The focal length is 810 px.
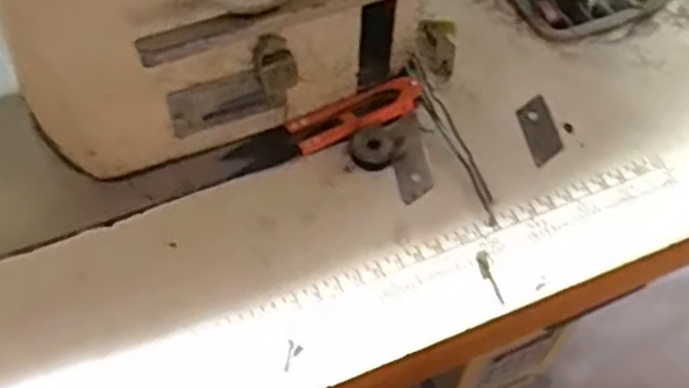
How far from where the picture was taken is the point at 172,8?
0.314m

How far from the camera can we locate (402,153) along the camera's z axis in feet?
1.266

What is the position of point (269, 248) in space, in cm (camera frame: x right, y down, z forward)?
(-3.3, 2.4, 35.9)

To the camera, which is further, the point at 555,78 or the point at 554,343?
the point at 554,343

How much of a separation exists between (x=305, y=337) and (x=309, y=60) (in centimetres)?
12.3

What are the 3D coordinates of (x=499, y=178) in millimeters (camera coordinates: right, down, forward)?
(73, -7, 381)

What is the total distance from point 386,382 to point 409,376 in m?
0.012

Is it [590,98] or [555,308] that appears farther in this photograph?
[590,98]

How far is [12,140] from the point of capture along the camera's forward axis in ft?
1.264

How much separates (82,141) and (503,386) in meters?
0.336

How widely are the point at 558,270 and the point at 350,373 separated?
0.104m

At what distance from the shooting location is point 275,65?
0.351 meters

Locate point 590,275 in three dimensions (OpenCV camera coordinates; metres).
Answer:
(0.109, 0.036, 0.357)

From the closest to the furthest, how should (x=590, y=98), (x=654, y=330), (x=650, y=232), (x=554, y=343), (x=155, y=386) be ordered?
(x=155, y=386), (x=650, y=232), (x=590, y=98), (x=554, y=343), (x=654, y=330)

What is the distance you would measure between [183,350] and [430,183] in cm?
13.6

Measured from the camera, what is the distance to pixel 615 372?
0.667 metres

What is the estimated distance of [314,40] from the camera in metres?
0.354

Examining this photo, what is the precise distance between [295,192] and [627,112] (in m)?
0.174

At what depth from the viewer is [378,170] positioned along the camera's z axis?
380mm

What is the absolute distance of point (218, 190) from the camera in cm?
37.1

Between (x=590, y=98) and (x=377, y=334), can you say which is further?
(x=590, y=98)

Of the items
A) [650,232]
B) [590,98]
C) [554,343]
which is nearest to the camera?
[650,232]

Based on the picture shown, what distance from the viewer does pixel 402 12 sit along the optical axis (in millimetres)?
372
